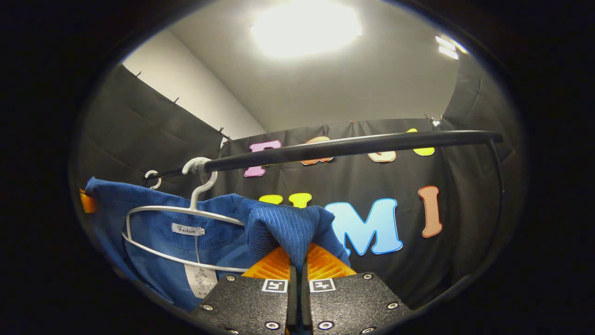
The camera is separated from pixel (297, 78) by 1.66 m.
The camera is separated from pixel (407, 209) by 0.54 m.
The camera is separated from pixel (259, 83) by 1.77 m.
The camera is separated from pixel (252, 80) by 1.71 m.
